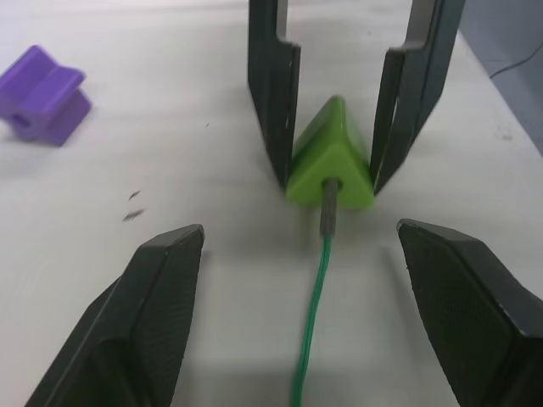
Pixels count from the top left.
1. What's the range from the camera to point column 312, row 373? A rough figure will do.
Approximately 9 cm
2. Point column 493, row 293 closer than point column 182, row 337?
Yes
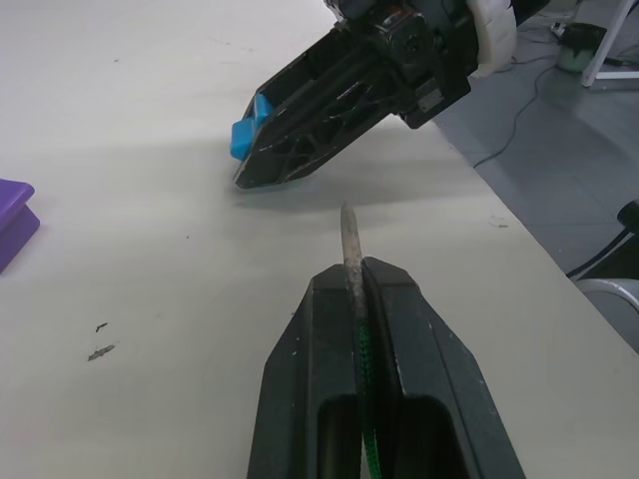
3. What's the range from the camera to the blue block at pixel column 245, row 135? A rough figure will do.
Approximately 17 cm
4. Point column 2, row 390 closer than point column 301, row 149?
Yes
